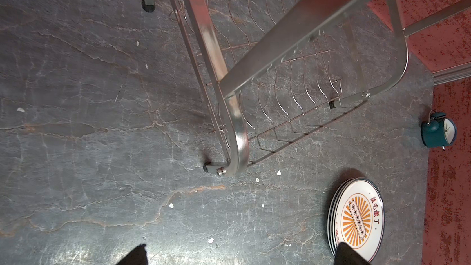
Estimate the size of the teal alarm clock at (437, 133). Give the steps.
Physical size ≈ 10.0 cm
Opposite edges: (436, 146), (441, 112)
Size in pixels = √((441 - 436)² + (146 - 112)²) = 34 px
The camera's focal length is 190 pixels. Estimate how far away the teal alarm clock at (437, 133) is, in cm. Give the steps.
Distance from the camera = focal length · physical size / size in pixels = 190 · 10.0 / 34 = 55.9 cm
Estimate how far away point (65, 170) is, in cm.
21.7
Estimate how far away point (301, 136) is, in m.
0.382
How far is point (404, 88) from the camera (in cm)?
58.2
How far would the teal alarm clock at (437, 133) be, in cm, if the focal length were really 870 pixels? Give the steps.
Distance from the camera = focal length · physical size / size in pixels = 870 · 10.0 / 34 = 255.9 cm
